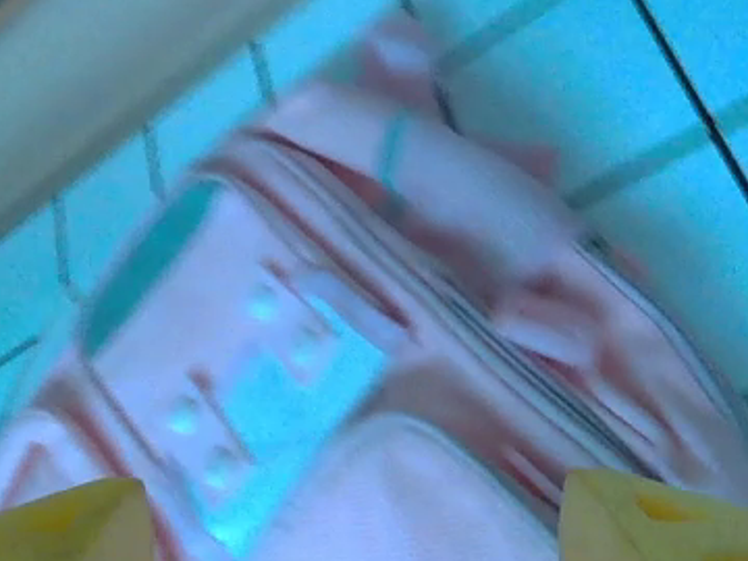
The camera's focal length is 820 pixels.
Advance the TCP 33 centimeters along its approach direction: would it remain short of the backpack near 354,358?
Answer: No.
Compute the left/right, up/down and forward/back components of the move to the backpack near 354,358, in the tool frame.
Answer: Right by 0.6 centimeters, down by 11.0 centimeters, forward by 18.1 centimeters.
